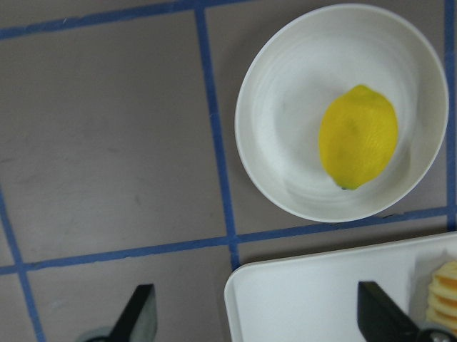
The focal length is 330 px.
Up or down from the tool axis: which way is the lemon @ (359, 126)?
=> up
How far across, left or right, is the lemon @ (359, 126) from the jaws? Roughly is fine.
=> 10 centimeters to the right
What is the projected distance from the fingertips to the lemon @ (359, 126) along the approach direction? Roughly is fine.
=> 13 centimeters
